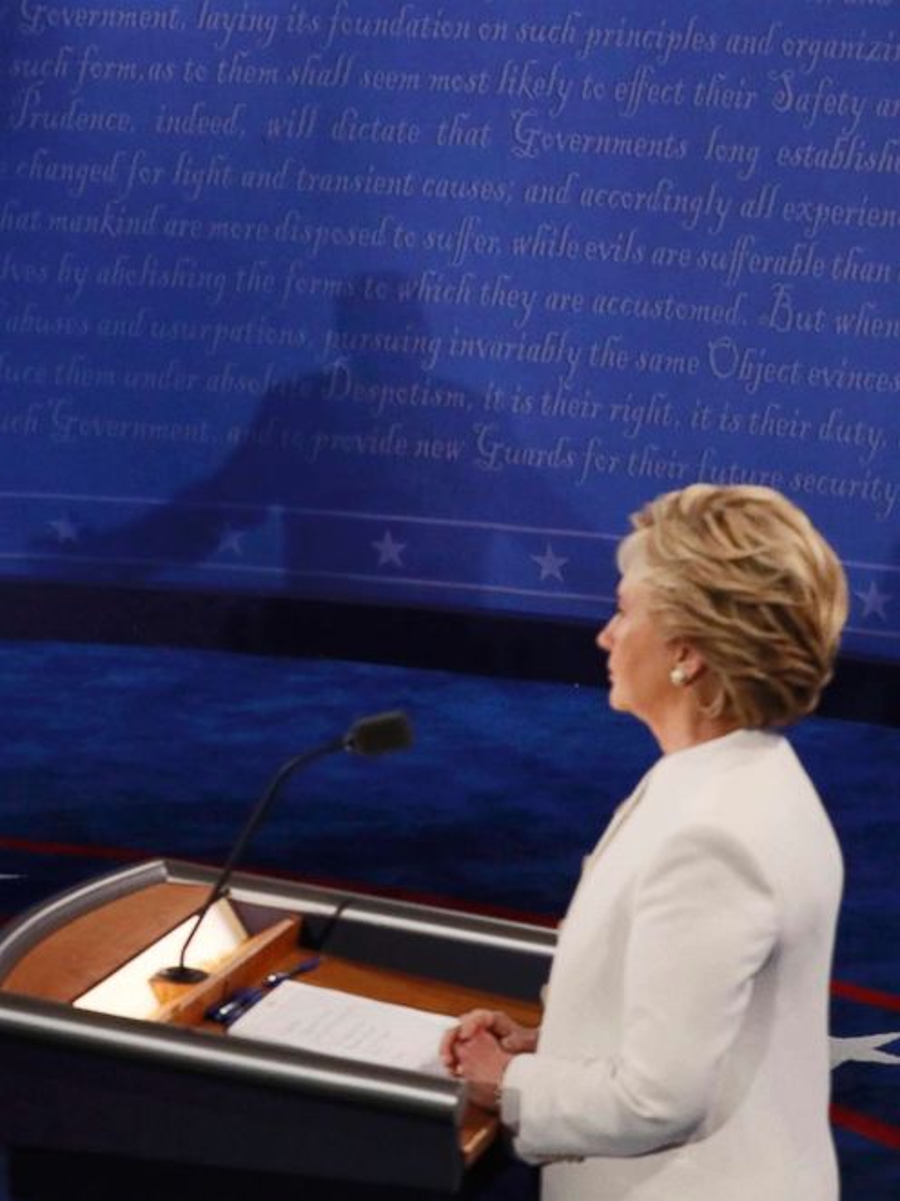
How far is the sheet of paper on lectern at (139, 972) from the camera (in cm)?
552.7
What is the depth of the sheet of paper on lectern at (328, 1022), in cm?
520.3
